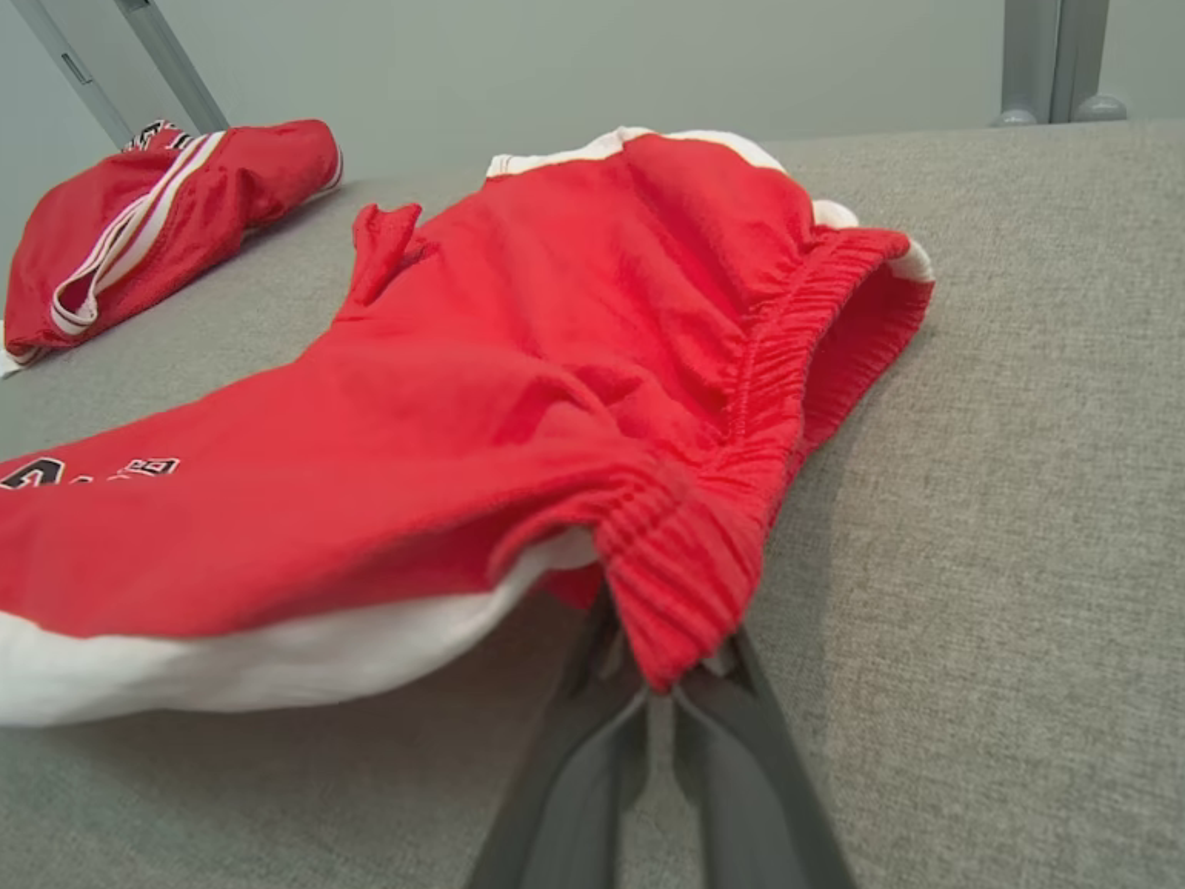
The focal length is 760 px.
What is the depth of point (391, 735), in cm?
18.6
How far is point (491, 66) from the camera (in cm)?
71.1
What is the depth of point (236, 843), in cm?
18.2
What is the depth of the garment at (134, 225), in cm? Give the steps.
True span ~ 20.3 cm
Opposite edges: (6, 309), (297, 121)
Span in the image = sqrt((297 - 6)**2 + (309 - 121)**2) = 346 px
Distance from the camera = focal length * true span / span in the image = 760 * 20.3 / 346 = 44.6 cm
